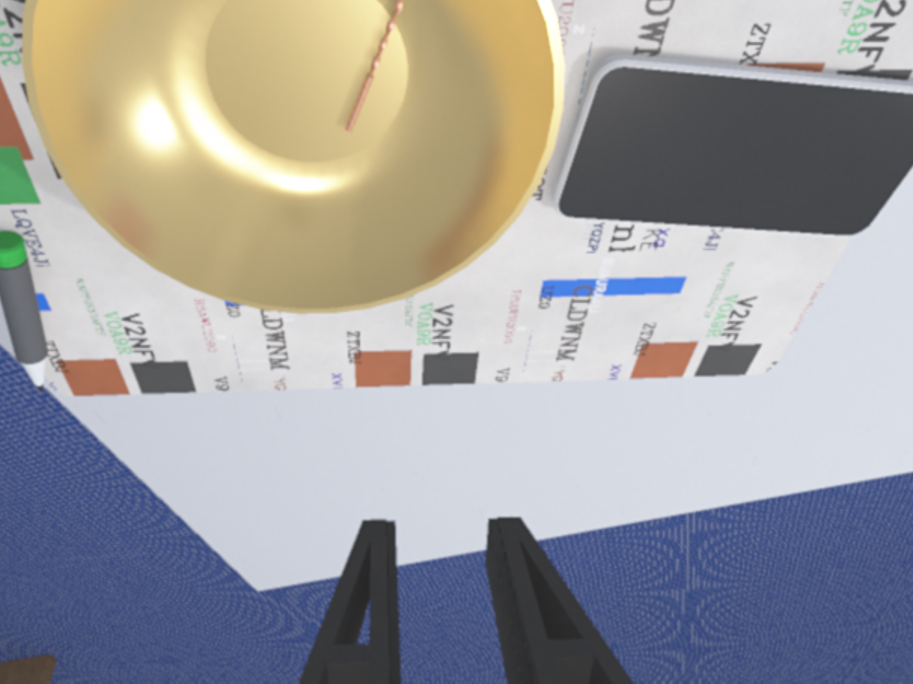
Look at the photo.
Question for the scene: gripper goes 300 millimetres ahead in its facing direction — is the phone near (742, 146) still beyond it?
1. Yes
2. No
2.
what correction lines the end effector up with the phone near (742, 146)? horizontal and vertical
1. right by 142 millimetres, then up by 26 millimetres
2. left by 142 millimetres, then up by 26 millimetres
3. left by 142 millimetres, then down by 26 millimetres
4. right by 142 millimetres, then down by 26 millimetres
1.
Along the approach direction, how far must the gripper still advance to reach the drill bit near (374, 67)?
1. 183 millimetres
2. 312 millimetres
1.
How much should the hand move in the plane perpendicular to the gripper's axis to point right at the bowl near (264, 103)?
1. left by 55 millimetres, then down by 45 millimetres
2. left by 55 millimetres, then up by 45 millimetres
3. right by 55 millimetres, then up by 45 millimetres
4. right by 55 millimetres, then down by 45 millimetres
2.
